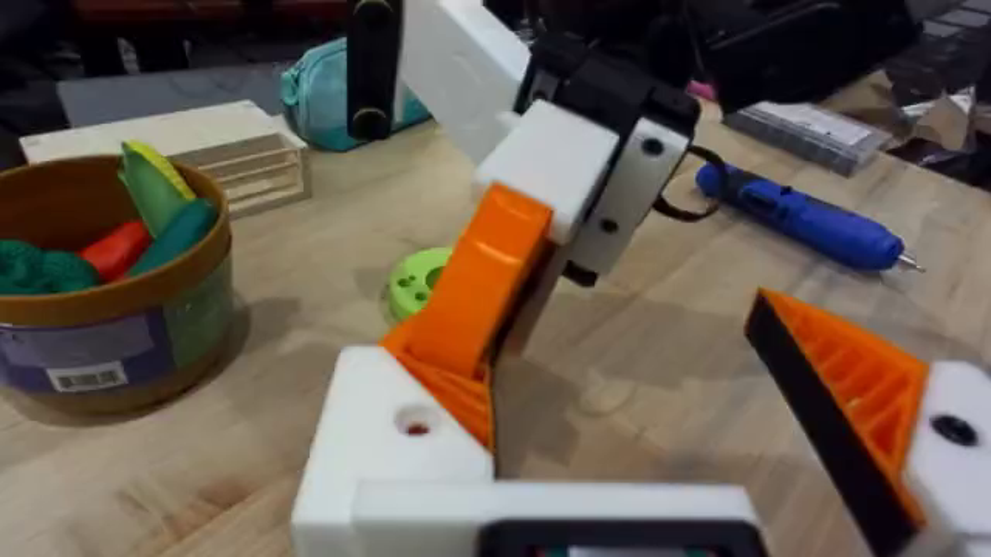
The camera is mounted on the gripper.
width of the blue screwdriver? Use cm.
5 cm

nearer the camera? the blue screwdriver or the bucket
the bucket

